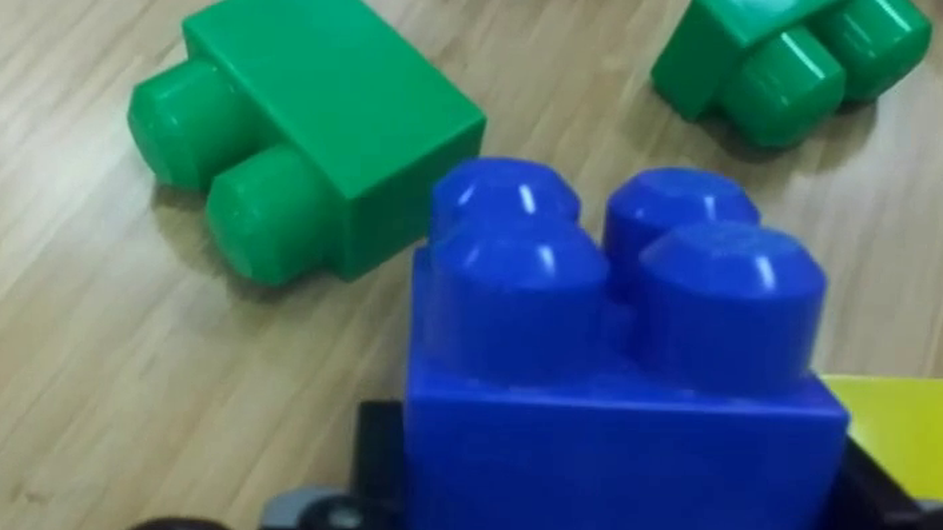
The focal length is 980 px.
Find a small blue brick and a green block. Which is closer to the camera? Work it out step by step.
Small blue brick: at (629, 421), depth ≈ 13.7 cm
Green block: at (309, 124), depth ≈ 19.5 cm
Depths: 13.7 < 19.5
Closer to the camera: small blue brick
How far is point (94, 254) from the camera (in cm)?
21.3
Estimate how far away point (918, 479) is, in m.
0.17
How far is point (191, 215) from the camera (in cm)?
22.0
